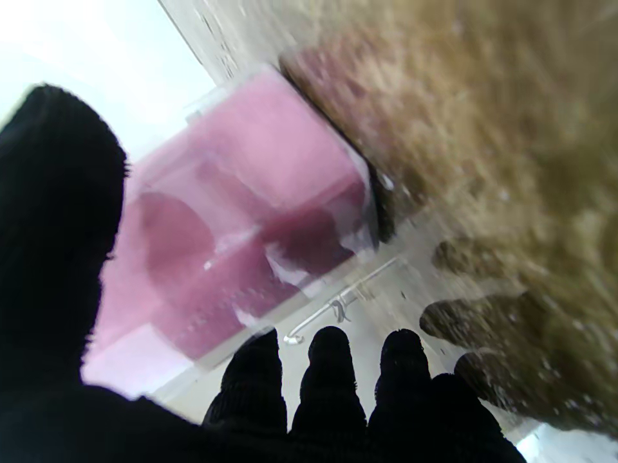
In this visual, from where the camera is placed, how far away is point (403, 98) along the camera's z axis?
59 mm

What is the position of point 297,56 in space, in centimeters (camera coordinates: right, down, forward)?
(-0.3, -4.7, 9.5)

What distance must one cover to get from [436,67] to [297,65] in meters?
0.062

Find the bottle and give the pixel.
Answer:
(246, 219)

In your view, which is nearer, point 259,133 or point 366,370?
point 259,133

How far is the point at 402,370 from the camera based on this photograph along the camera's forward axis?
0.116 meters

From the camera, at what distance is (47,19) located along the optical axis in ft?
1.401

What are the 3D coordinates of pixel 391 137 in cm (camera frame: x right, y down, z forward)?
(1.7, -1.9, 7.1)

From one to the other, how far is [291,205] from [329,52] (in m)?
0.035

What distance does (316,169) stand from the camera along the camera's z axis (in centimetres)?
9.1

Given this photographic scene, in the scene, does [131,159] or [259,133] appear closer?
[259,133]

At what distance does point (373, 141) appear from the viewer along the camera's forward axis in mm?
80

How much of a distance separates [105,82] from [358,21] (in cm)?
49.3

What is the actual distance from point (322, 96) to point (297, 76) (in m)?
0.015

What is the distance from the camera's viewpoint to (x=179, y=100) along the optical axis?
0.464m

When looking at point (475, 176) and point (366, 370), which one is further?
point (366, 370)

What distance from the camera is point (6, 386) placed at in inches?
1.81

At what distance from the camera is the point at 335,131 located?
10.2cm
